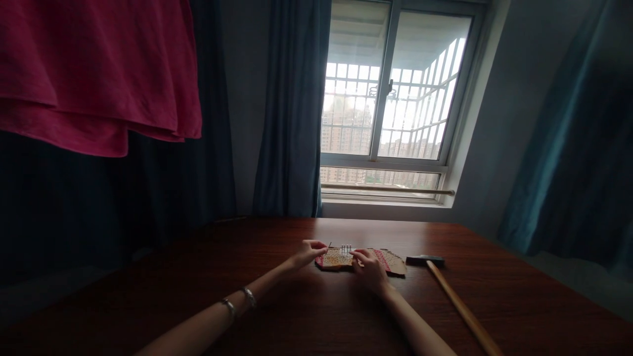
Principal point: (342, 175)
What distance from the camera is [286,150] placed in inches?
31.22

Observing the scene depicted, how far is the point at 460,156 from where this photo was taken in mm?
1073

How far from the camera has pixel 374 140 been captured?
1063 mm

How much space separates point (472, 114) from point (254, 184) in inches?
59.12

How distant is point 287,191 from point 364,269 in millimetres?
622

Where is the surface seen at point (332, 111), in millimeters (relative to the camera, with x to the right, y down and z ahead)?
(-109, -886, 1614)

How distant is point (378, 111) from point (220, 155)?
966 mm

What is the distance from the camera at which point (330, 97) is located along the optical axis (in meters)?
1.586

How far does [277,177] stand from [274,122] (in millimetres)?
372

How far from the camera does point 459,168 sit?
1062mm

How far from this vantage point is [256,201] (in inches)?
36.87

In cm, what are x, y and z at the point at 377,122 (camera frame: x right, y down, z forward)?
(22.3, -45.7, 101.2)

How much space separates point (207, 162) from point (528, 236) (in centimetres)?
188.2

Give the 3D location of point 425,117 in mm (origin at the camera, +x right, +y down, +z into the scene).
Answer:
(803, -743, 1497)

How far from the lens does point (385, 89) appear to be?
3.121 ft

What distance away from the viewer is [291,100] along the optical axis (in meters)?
0.736

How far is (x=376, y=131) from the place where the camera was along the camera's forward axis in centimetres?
102.1
